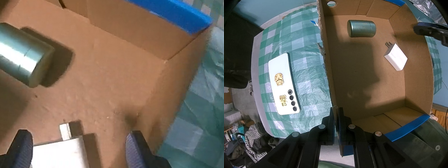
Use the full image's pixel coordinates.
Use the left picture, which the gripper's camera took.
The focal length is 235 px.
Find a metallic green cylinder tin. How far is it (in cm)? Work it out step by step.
Position in the image: (17, 52)
Endpoints: (5, 72), (28, 33)
Size in the image = √((28 - 5)² + (72 - 33)²) = 45 px
Actual size ≈ 4.2 cm
Distance = focal length × actual size / size in the image = 235 × 4.2 / 45 = 21.9 cm
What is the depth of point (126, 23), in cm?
19.5
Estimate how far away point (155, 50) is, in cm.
22.0
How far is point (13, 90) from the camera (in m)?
0.244
